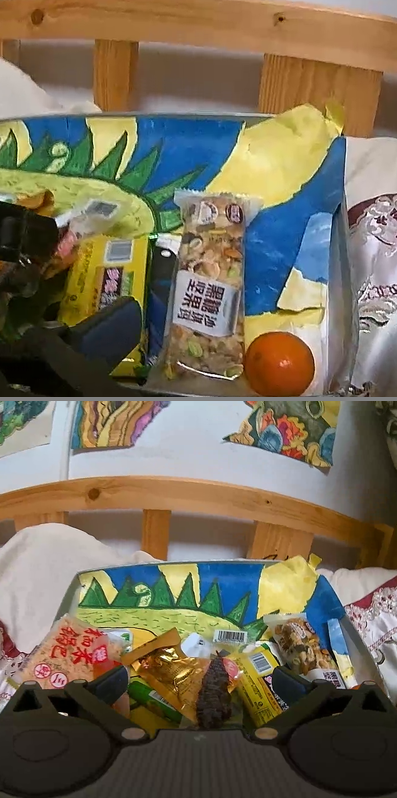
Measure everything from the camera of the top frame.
| closer one (the tray liner at pixel <210, 159>, the small round orange tangerine at pixel <280, 363>) | the small round orange tangerine |
| depth offset the point at <31, 8> relative to the yellow snack pack at pixel <105, 278> | 209mm |
| the point at <257, 218> vs the point at <61, 279> closest | the point at <61, 279> |
| more distant of the painted metal tray at pixel <339, 255> / the point at <276, 20> | the point at <276, 20> |
